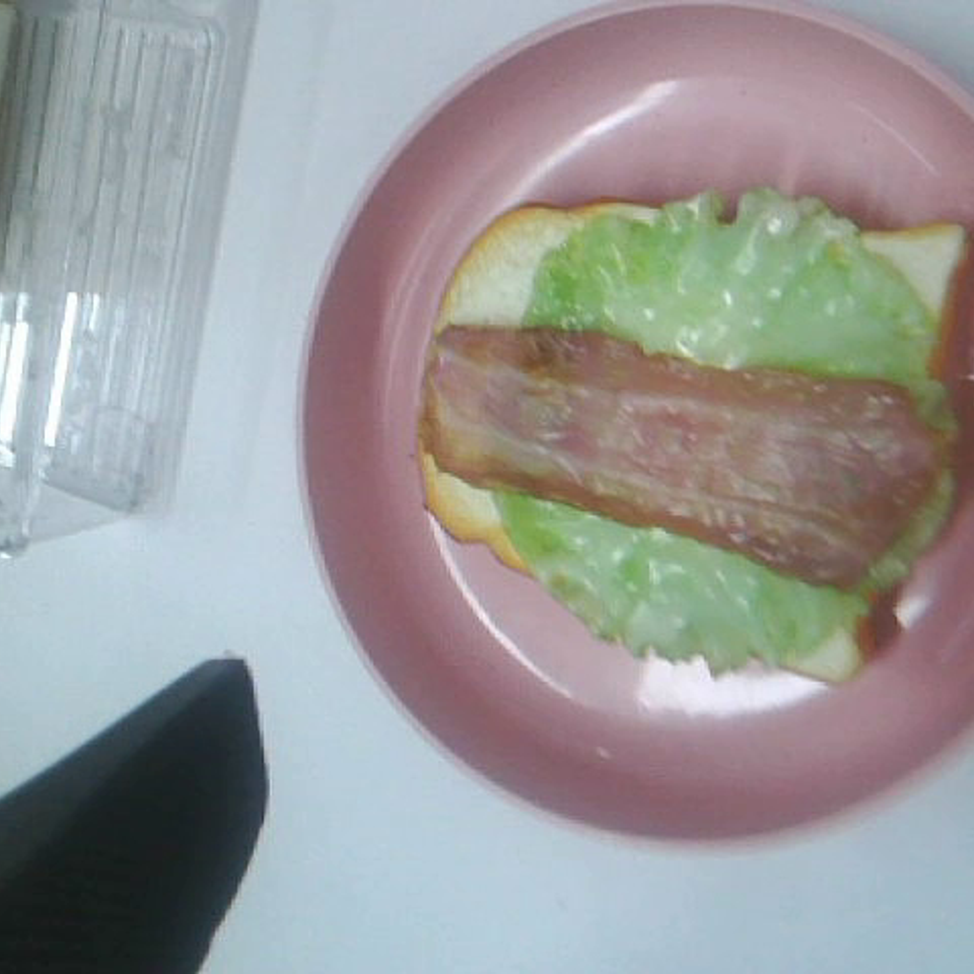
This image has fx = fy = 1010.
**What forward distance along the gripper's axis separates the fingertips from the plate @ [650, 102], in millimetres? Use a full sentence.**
The gripper's remaining advance to be level with the plate @ [650, 102] is 167 millimetres.

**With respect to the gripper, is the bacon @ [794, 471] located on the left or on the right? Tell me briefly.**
The bacon @ [794, 471] lies to the gripper's right.

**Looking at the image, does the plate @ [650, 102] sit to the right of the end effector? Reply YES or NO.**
YES

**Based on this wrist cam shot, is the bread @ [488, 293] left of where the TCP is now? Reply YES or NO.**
YES

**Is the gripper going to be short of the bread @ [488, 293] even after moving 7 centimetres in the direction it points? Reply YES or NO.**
YES

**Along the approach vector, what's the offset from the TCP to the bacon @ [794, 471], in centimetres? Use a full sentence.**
The fingertips would come level with the bacon @ [794, 471] after a forward move of 11.0 centimetres.

